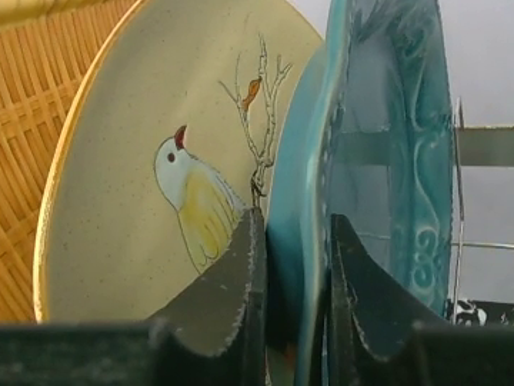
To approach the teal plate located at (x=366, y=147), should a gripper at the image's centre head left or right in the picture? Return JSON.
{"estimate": "right"}
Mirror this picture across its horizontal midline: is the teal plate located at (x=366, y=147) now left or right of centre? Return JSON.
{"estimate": "right"}
